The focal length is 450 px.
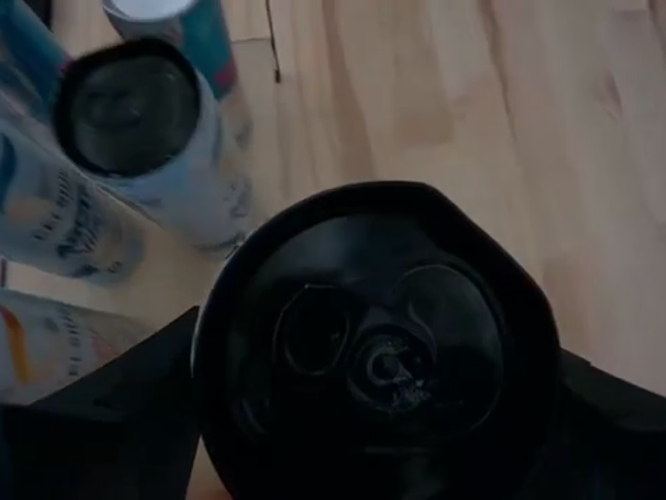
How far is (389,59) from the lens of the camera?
0.390 m

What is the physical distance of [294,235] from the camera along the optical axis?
70 millimetres

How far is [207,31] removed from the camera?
20.7cm

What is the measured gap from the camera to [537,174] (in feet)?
1.194

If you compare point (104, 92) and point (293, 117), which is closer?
point (104, 92)

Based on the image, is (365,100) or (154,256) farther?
(365,100)

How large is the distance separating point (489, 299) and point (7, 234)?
0.625ft

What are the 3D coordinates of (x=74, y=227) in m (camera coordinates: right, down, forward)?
(-0.126, -0.011, 0.211)

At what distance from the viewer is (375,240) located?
7.1 centimetres

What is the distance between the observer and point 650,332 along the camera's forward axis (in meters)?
0.334

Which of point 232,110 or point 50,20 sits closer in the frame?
point 232,110

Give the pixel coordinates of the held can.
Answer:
[372, 334]

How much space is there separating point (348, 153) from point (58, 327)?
0.253 metres

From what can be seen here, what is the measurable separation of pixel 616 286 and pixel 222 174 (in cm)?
30.5

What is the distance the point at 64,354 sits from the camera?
0.173 metres

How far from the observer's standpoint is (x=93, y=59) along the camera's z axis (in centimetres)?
15.6

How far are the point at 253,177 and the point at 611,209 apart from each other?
10.79 inches

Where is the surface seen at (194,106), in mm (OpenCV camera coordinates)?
(-49, -50, 155)
